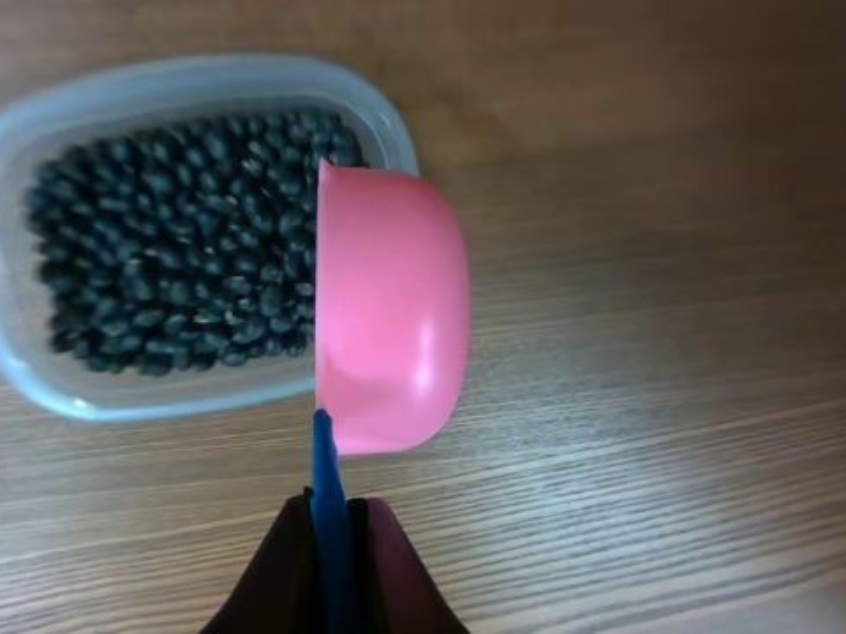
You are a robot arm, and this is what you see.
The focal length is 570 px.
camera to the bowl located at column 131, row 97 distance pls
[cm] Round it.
The bowl located at column 131, row 97 sits about 18 cm away.
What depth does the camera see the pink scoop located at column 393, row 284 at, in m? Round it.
About 0.11 m.
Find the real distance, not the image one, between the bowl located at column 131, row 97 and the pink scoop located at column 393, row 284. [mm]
About 125 mm.
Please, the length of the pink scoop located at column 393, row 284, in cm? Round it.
I'd put the pink scoop located at column 393, row 284 at 6 cm.
